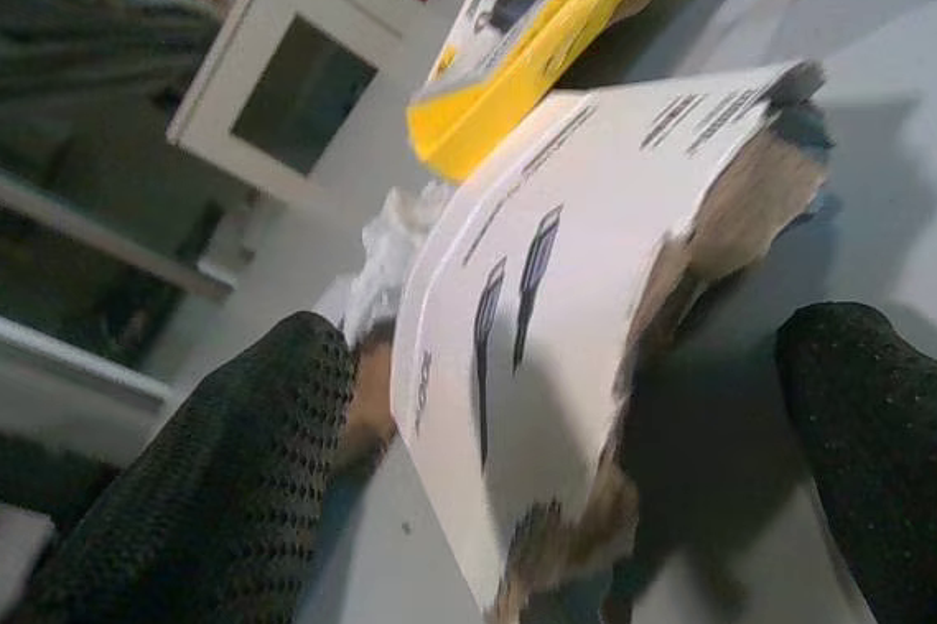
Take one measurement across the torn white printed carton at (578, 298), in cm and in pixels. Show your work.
Actual span ≈ 9.0 cm
Edge pixels: (449, 546), (694, 76)
Span in the image = √((694 − 449)² + (546 − 76)²) = 530 px
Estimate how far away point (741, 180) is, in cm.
9.0
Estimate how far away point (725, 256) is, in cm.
9.7
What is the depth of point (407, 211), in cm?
25.1
